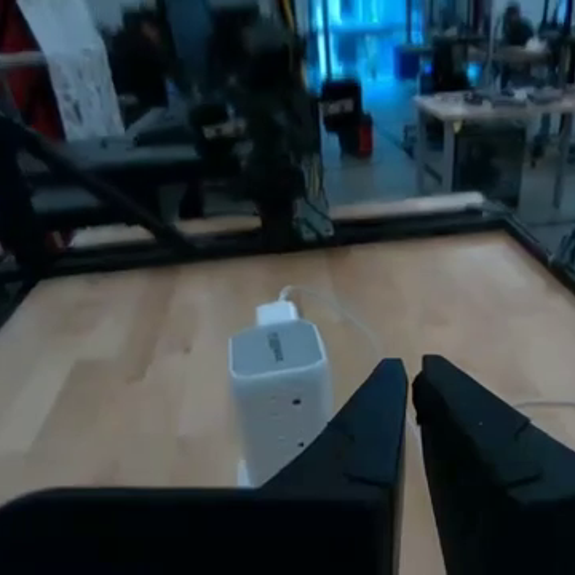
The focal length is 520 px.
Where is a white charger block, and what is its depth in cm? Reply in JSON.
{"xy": [281, 385], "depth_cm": 30.9}
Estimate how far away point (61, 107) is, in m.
2.03
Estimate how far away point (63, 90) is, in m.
2.05
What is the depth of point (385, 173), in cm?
411.3
